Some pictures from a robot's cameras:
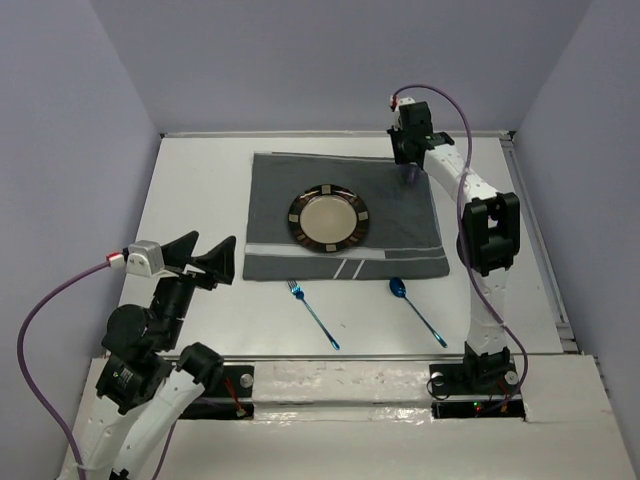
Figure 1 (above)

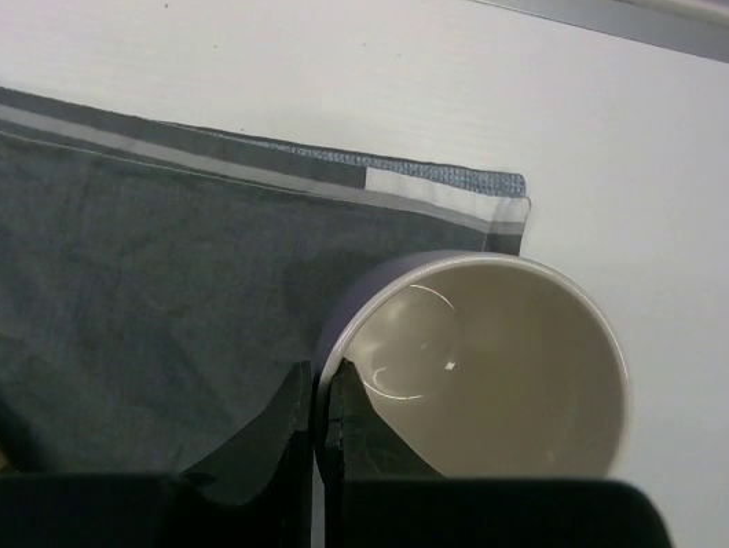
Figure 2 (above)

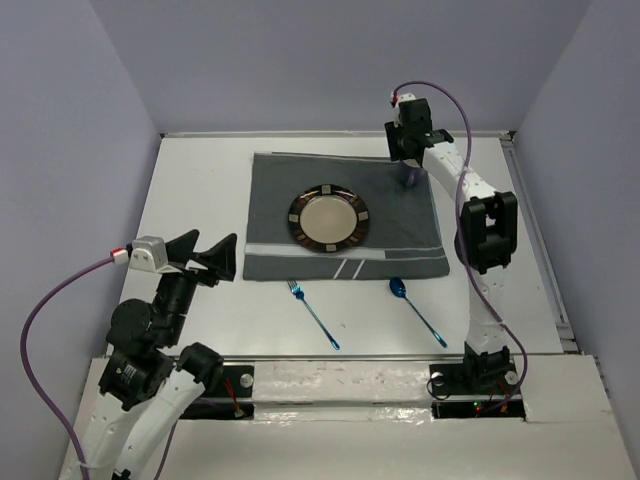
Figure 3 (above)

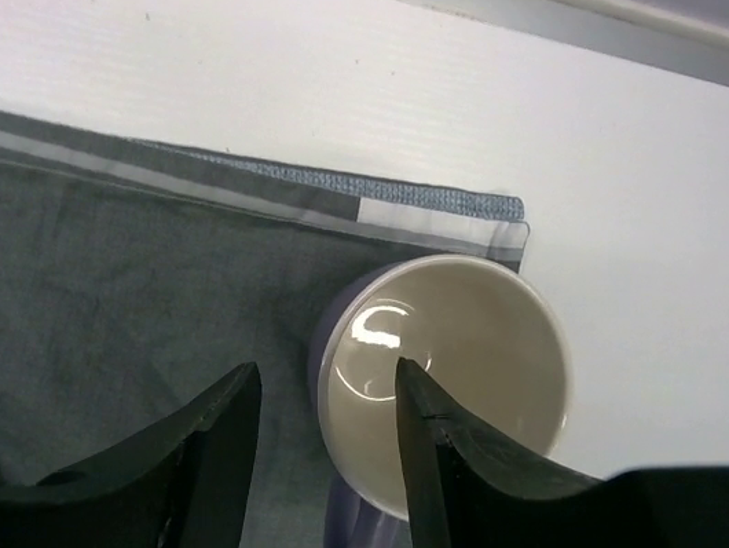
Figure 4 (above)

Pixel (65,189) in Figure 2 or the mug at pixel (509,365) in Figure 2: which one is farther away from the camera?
Between pixel (65,189) in Figure 2 and the mug at pixel (509,365) in Figure 2, the greater distance from the camera belongs to pixel (65,189) in Figure 2.
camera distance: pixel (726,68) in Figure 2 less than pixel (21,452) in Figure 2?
no
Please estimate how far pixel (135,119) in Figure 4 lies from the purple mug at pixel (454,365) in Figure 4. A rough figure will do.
A straight line from pixel (135,119) in Figure 4 to the purple mug at pixel (454,365) in Figure 4 would be 7 inches long.
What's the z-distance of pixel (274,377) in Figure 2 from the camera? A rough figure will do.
Pixel (274,377) in Figure 2 appears at a camera distance of 10 inches.
